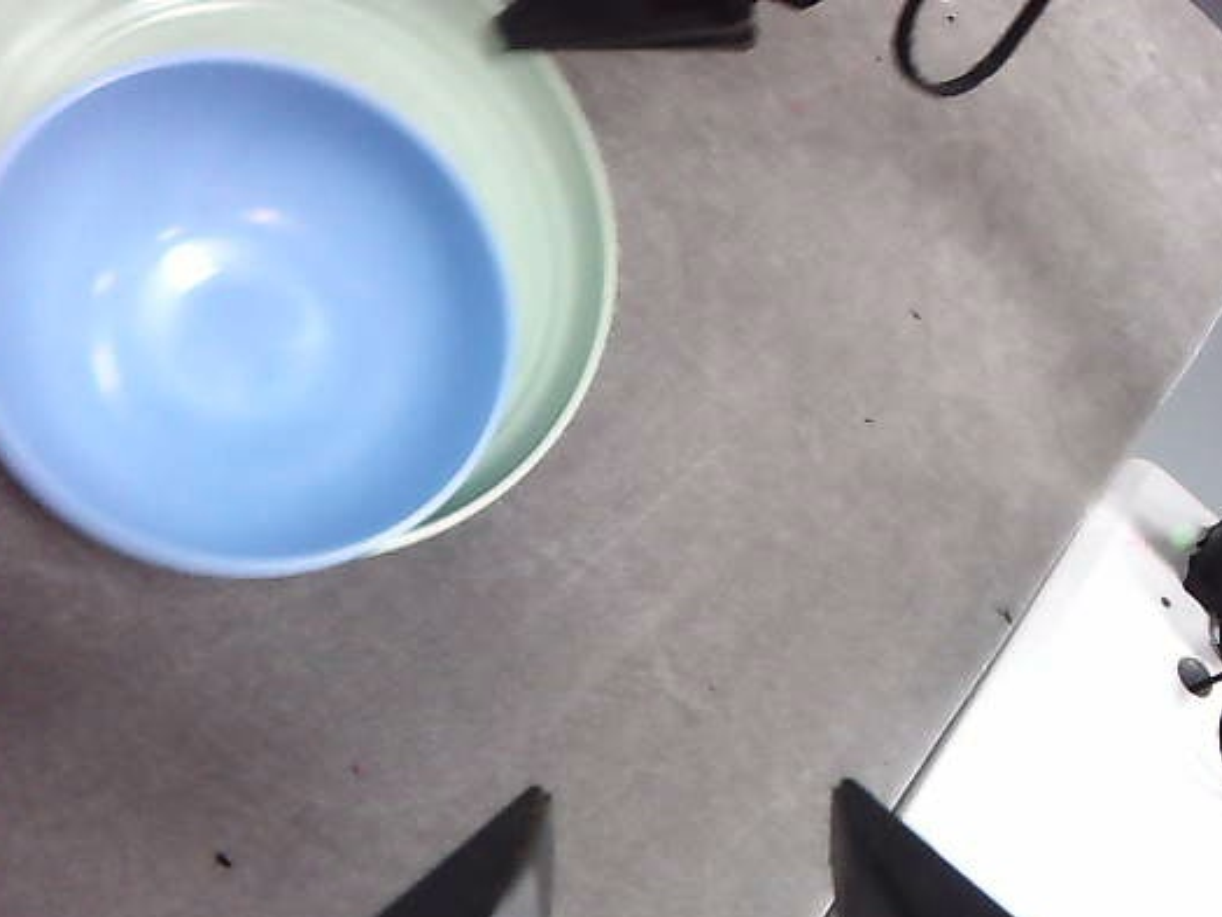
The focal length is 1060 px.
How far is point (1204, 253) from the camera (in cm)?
67.4
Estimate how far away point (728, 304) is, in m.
0.477
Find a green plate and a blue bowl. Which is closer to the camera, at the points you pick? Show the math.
Green plate: pixel (500, 110), depth ≈ 41.6 cm
Blue bowl: pixel (229, 320), depth ≈ 33.1 cm
Compare the depths: 33.1 < 41.6
Answer: blue bowl
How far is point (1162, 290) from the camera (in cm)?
63.5
